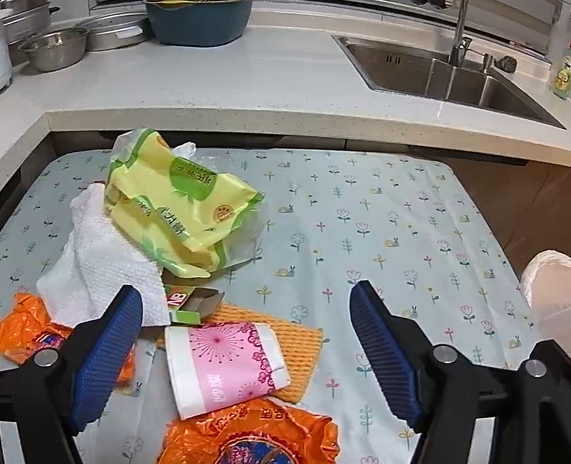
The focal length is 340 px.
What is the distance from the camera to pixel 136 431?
226mm

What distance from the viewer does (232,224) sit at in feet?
1.003

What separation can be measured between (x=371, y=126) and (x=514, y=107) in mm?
637

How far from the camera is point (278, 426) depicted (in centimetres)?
23.4

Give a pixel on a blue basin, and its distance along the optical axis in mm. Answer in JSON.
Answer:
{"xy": [197, 16], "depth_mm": 617}

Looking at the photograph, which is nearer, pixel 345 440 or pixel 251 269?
pixel 345 440

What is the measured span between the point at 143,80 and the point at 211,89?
13.9cm

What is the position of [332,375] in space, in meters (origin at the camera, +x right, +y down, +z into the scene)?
(0.043, 0.126, 0.281)

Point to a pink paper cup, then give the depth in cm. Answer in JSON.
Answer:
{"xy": [225, 364], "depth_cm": 23.5}

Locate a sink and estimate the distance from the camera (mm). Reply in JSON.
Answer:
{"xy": [438, 72], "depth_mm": 894}

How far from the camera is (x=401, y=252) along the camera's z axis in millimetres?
392

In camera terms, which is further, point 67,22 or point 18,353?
point 67,22

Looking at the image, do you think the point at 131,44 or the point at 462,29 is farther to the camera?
the point at 462,29

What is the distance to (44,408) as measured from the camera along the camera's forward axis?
53 mm

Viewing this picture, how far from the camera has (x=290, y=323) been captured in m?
0.298

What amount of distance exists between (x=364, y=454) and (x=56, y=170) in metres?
0.555

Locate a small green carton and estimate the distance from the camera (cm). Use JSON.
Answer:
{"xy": [189, 303], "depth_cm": 27.2}

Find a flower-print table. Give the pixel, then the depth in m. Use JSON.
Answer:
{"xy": [382, 223], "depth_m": 0.424}

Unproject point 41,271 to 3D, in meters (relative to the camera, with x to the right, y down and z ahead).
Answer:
(-0.275, 0.054, 0.320)

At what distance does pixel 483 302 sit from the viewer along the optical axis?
1.128 ft

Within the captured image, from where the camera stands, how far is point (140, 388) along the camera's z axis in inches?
9.98

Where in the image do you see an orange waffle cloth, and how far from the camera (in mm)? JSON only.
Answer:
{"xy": [299, 347], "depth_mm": 285}

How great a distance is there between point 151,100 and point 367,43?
689mm
